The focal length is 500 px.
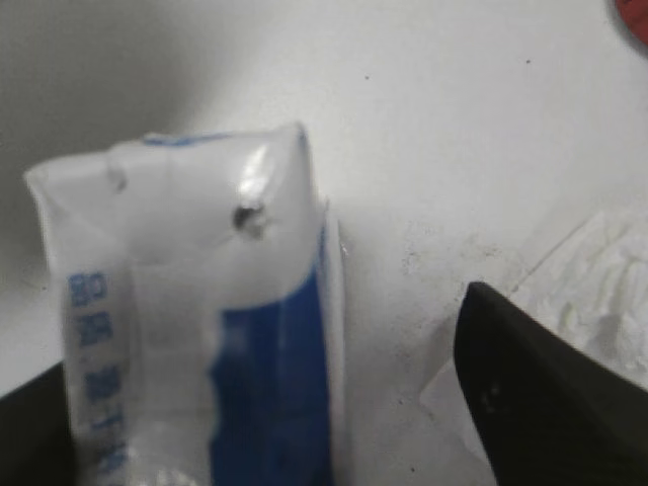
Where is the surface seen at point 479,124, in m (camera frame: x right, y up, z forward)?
(0.050, 0.033, 0.162)

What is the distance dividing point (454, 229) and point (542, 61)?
2.43 inches

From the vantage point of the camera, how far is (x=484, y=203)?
0.16m

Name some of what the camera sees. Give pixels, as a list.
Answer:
- milk (201, 303)

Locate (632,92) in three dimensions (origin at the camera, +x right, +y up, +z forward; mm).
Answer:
(99, 43, 162)

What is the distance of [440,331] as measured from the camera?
0.521ft

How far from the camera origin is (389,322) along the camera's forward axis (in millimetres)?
159

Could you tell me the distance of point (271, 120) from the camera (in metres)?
0.16

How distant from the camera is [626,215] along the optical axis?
0.15 metres

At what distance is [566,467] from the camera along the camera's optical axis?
7.4 cm

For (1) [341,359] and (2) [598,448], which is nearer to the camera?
(2) [598,448]

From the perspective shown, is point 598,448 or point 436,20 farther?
point 436,20

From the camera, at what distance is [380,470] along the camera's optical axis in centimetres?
15.8

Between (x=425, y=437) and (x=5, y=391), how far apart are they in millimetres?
134

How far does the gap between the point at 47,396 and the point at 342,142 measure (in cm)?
11.2

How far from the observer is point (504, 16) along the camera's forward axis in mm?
163

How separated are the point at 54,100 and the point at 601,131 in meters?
0.18
